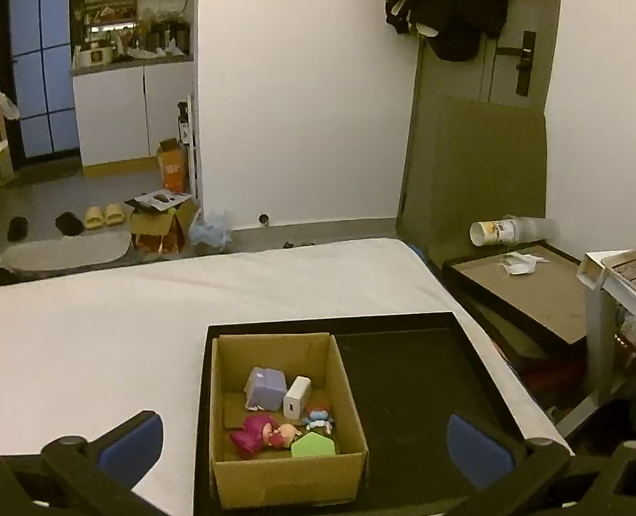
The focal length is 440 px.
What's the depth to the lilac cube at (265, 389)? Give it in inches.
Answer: 20.7 inches.
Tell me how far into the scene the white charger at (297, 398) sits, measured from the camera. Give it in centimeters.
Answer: 52.3 centimeters.
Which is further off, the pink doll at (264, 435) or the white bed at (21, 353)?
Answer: The white bed.
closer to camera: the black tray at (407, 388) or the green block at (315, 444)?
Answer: The green block.
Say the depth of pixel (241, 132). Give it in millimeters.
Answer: 1719 millimeters.
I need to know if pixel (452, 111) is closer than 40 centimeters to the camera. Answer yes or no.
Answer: No.
